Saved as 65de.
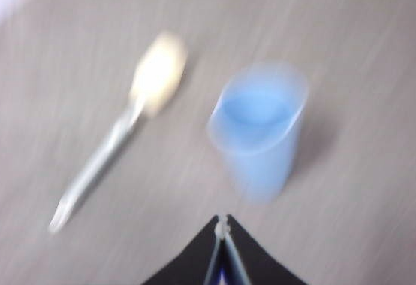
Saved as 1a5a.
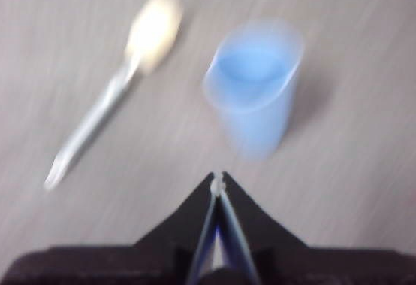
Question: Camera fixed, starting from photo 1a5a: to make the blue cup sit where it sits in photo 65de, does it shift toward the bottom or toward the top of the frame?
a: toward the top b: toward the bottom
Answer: b

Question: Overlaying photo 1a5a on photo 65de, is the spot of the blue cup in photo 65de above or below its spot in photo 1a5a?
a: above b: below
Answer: b

